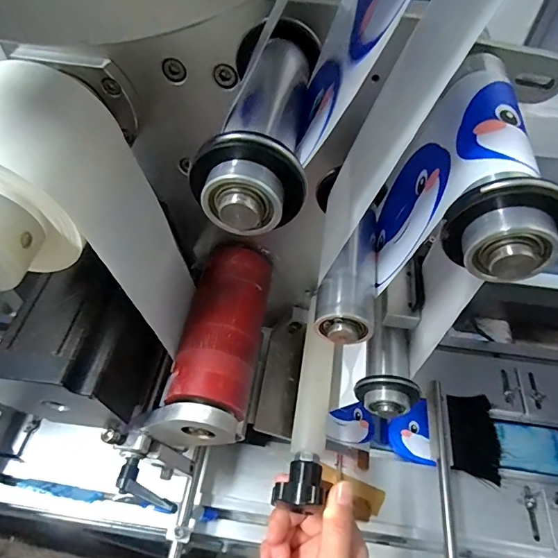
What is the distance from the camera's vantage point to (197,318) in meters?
0.332

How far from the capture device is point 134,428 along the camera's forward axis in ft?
1.068

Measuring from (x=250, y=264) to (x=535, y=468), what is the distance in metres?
0.371

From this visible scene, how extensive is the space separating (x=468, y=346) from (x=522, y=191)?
1.432ft

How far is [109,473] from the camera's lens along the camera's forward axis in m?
0.659

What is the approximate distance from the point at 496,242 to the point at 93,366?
23.5 centimetres

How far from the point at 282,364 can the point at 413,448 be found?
165 millimetres

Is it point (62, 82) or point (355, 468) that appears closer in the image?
point (62, 82)

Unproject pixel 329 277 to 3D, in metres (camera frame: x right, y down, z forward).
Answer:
(0.026, -0.001, 0.220)

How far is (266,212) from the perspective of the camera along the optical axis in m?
0.157

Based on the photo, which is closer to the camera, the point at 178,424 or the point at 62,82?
the point at 62,82

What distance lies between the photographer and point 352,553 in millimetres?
287

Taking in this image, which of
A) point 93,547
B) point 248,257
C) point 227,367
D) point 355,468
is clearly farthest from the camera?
point 93,547

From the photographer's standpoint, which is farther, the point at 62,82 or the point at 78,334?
the point at 78,334

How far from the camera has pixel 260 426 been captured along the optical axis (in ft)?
1.386

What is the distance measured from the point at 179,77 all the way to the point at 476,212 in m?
0.194

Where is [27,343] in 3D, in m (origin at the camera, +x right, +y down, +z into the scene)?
(-0.157, 0.040, 0.269)

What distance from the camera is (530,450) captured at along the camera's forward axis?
46.1 centimetres

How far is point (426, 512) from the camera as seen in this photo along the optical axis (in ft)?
1.381

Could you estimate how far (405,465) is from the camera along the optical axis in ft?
1.462

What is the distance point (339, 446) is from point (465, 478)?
5.27 inches

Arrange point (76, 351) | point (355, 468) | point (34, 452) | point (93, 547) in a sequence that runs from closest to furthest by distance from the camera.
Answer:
point (76, 351) → point (355, 468) → point (34, 452) → point (93, 547)

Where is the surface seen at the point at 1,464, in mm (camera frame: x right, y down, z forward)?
(-282, 189, 438)
